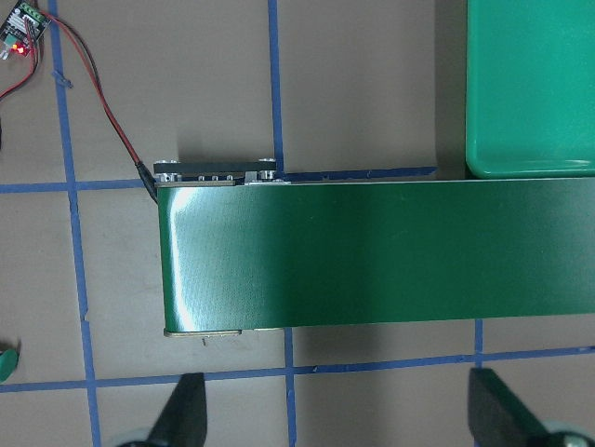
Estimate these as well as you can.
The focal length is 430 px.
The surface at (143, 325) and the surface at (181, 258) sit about 5.5 inches from each other.
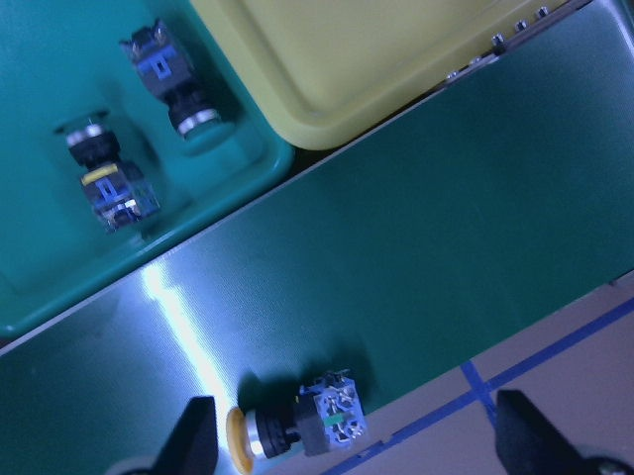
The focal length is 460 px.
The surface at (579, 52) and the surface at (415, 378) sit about 8.2 inches from each other.
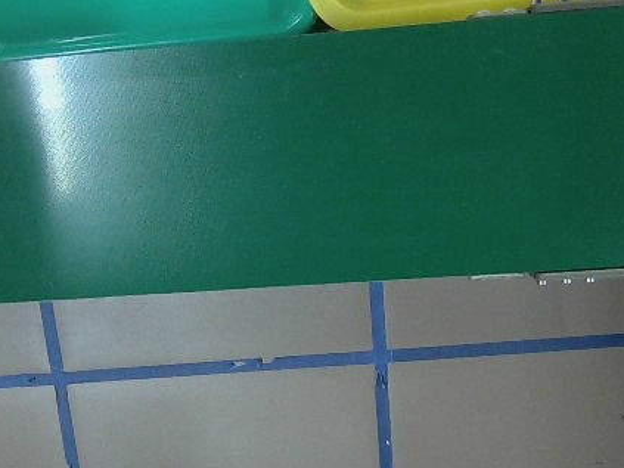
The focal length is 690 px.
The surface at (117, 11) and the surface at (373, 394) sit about 13.0 inches from each other.
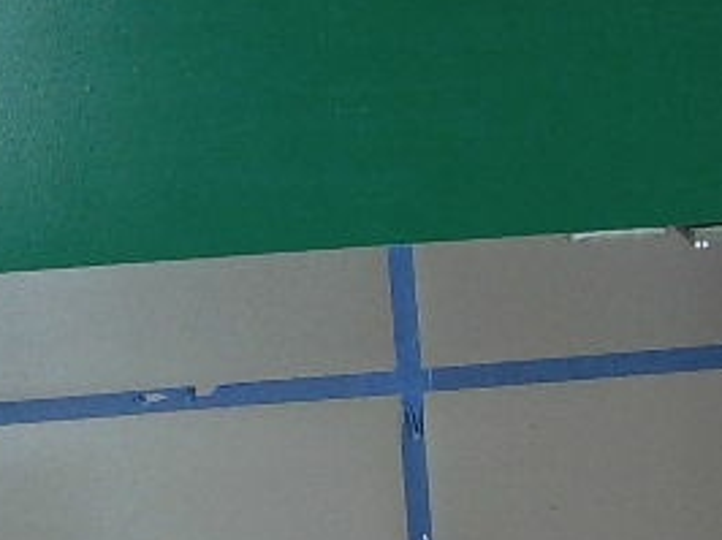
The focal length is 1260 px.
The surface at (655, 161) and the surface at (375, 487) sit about 7.5 inches from each other.
